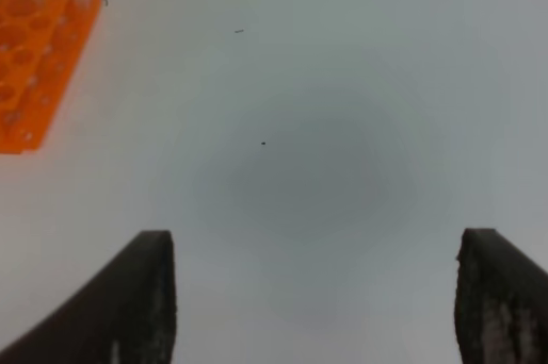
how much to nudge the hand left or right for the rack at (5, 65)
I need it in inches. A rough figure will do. left by 7 in
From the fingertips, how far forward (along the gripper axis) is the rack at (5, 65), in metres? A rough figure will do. ~0.32 m
